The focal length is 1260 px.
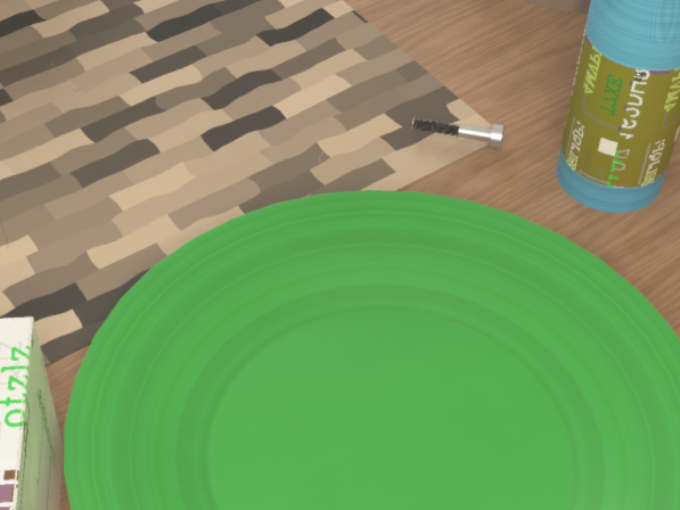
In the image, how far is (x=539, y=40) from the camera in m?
0.628

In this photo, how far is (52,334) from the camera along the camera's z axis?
19.35 inches

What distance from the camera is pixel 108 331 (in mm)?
463

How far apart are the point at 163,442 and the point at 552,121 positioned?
24.8 cm

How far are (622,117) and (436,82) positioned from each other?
0.118m

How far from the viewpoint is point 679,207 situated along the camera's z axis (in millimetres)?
550

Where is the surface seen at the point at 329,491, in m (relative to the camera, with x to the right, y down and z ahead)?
(-0.004, 0.083, 0.443)

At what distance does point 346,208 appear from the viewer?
513 mm

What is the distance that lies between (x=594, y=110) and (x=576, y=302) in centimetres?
8.2

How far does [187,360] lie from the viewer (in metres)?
0.473

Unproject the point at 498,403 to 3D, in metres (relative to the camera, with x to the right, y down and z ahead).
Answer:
(0.059, 0.055, 0.471)

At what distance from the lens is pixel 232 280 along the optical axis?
1.620 feet

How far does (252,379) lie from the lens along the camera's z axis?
18.71 inches

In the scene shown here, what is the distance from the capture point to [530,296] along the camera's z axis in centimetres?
49.6

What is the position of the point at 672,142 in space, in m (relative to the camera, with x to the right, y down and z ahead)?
(0.138, -0.047, 0.529)

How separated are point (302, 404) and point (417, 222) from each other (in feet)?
0.306
